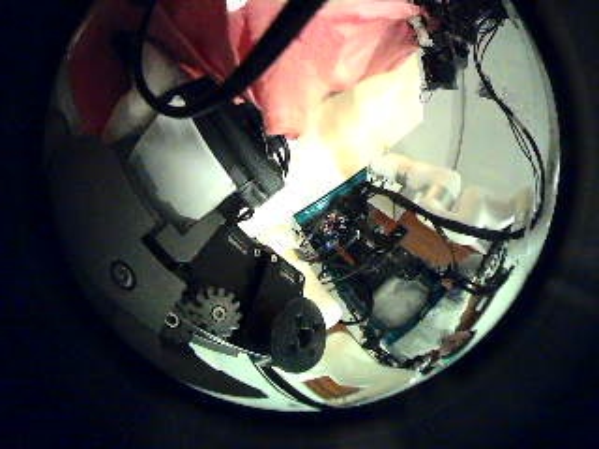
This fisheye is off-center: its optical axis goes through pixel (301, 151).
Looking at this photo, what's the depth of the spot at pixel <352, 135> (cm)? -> It's 38.2 centimeters away.
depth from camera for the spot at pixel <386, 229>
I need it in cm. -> It's about 132.8 centimeters away.
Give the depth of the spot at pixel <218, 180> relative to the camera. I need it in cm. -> The depth is 26.8 centimeters.
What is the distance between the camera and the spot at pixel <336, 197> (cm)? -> Somewhere near 50.3 centimeters.
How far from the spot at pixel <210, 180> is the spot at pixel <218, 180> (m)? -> Best guess: 0.016 meters.
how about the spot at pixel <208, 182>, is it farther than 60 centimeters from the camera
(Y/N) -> N
